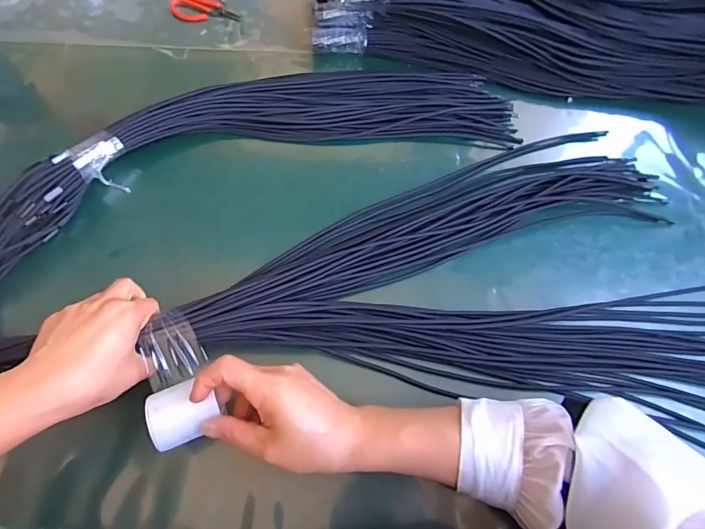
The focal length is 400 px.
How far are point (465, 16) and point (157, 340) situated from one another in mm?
519

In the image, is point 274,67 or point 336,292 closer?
point 336,292

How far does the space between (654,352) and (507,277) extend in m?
0.144

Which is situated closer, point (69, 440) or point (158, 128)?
point (69, 440)

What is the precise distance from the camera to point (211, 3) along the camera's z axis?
1.965 ft

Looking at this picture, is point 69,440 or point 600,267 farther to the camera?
point 600,267

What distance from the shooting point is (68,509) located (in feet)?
1.157

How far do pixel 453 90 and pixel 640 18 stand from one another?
10.40 inches

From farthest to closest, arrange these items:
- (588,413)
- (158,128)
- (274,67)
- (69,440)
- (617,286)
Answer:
(274,67)
(158,128)
(617,286)
(69,440)
(588,413)

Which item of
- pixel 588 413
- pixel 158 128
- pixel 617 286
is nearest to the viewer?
pixel 588 413

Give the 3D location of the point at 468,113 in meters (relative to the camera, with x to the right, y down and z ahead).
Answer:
(0.146, -0.193, 0.498)

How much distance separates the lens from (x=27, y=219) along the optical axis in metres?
0.410

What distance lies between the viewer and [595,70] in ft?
1.697

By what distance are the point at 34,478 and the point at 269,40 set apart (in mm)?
576

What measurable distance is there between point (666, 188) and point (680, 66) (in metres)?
0.183

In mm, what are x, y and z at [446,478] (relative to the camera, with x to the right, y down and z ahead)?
(67, 153, 308)

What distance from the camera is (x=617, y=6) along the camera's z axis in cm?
51.1

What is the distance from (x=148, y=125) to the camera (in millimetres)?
473

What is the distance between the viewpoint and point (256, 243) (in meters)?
0.487

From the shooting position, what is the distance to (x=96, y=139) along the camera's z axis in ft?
1.471

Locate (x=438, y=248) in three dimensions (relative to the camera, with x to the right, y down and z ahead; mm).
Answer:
(92, -19, 434)

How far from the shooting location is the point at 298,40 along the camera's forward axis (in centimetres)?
58.1

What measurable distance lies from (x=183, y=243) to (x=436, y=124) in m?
0.338
